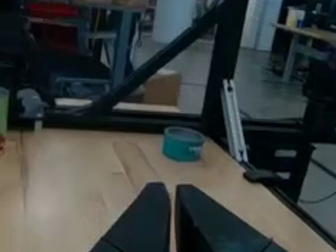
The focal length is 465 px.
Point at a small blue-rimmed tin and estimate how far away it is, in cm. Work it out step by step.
Location: (180, 143)
Edge pixels: (164, 142), (202, 146)
Size in pixels = sqrt((202 - 164)**2 + (146 - 142)**2) = 38 px
Physical size ~ 6.0 cm
Distance from the camera = focal length * physical size / size in pixels = 465 * 6.0 / 38 = 73.4 cm
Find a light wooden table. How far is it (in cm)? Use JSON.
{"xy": [50, 203], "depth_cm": 51.1}
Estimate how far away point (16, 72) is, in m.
0.742
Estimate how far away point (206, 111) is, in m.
0.853
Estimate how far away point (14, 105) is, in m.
0.740
